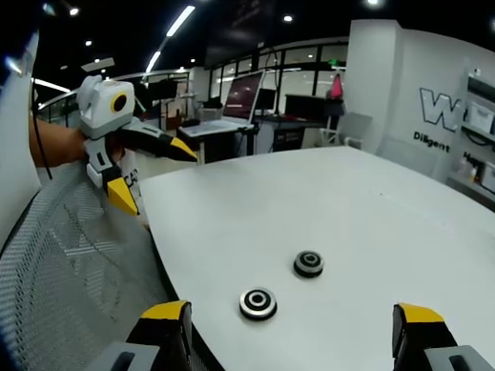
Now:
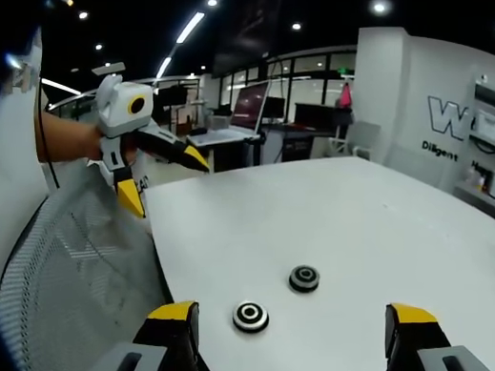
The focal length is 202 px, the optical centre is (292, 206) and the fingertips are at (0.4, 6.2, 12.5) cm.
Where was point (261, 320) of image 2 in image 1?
[269, 308]
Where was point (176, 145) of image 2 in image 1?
[162, 139]
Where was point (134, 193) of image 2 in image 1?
[125, 190]
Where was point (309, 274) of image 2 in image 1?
[314, 258]
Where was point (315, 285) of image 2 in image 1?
[320, 270]
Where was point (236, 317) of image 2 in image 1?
[243, 304]
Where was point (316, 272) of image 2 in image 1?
[320, 257]
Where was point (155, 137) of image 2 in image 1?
[140, 133]
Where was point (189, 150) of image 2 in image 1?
[175, 142]
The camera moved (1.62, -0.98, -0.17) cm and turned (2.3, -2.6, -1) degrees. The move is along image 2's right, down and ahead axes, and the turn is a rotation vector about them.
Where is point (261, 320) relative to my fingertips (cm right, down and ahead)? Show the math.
Match in image 1: (269, 308)
Lens distortion: too large to triangulate
Depth ≈ 20.1 cm
Right of the camera ≈ -3.5 cm
Down from the camera ≈ 13.1 cm
Offset = (right, down, depth) − fingertips = (-3.5, 13.1, 20.1) − (0.4, 6.2, 12.5) = (-3.9, 6.9, 7.6) cm
Would the fingertips close on that exact spot? no
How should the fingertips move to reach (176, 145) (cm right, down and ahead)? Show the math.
Match in image 1: (162, 139)
Lens distortion: too large to triangulate
Depth ≈ 23.9 cm
Right of the camera ≈ -16.1 cm
Down from the camera ≈ -8.5 cm
Offset = (right, down, depth) − fingertips = (-16.1, -8.5, 23.9) − (0.4, 6.2, 12.5) = (-16.5, -14.7, 11.4) cm
Would the fingertips close on that exact spot? no
